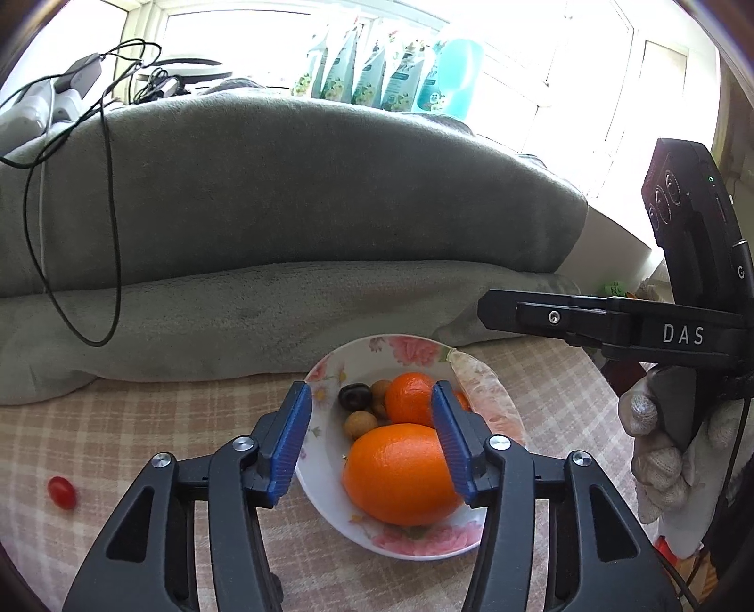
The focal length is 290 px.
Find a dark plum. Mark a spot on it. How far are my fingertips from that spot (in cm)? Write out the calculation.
Where the fingertips would meet: at (371, 388), depth ≈ 13.1 cm
Dark plum: at (354, 396), depth ≈ 19.5 cm
Ahead = object depth − fingertip depth = 19.5 − 13.1 = 6.4 cm
Right of the fingertips ≈ -1.2 cm
Down from the fingertips ≈ 2.3 cm
Straight-line distance = √(ahead² + right² + down²) = √(6.4² + (-1.2)² + 2.3²) = 6.9 cm
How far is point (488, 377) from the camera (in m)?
0.212
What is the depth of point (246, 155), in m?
0.155
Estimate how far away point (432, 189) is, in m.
0.225
